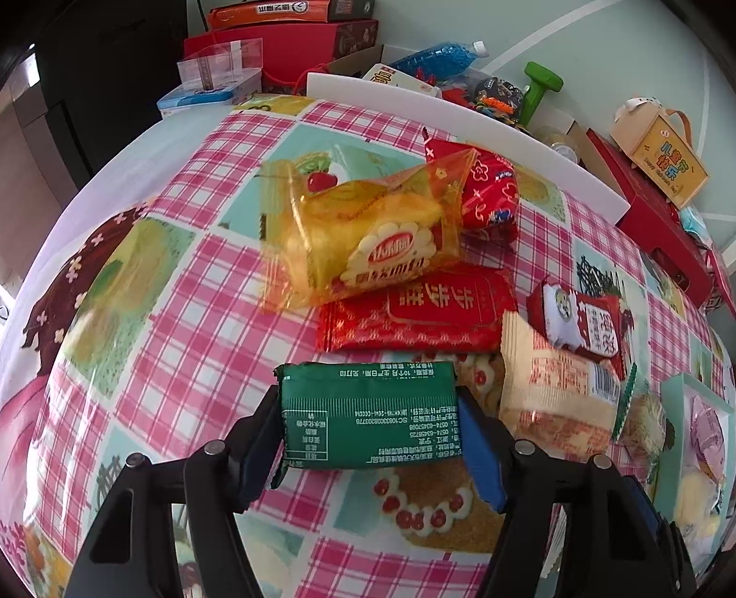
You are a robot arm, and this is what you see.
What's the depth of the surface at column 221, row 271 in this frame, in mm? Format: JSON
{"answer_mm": 149}
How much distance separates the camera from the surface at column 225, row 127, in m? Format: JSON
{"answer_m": 0.200}
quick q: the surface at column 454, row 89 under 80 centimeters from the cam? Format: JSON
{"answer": true}
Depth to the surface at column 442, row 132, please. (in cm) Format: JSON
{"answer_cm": 23.2}
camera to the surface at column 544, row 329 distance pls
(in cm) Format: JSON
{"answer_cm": 14.1}
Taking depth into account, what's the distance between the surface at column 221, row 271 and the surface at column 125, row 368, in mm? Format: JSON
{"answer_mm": 80}
